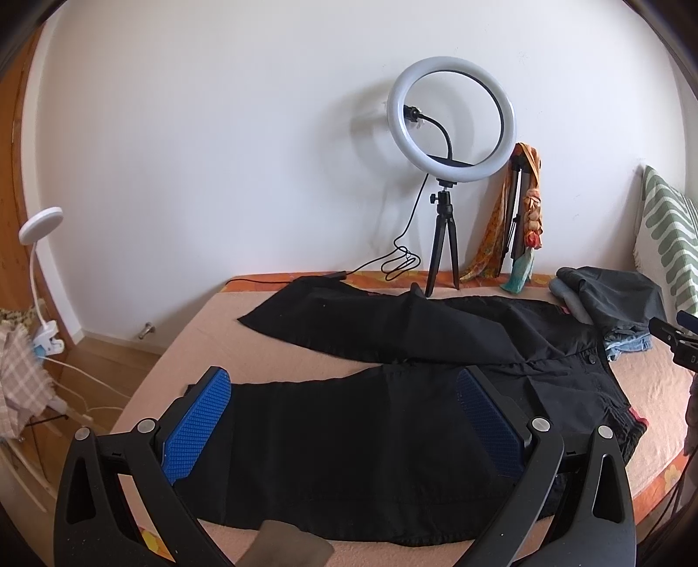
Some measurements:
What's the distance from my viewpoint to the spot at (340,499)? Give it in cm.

20 cm

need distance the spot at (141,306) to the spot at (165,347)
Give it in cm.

19 cm

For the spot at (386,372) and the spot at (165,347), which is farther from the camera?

The spot at (165,347)

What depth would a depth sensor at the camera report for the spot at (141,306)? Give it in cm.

78 cm

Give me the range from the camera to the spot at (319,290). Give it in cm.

55 cm

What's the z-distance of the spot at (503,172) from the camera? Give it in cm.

49 cm

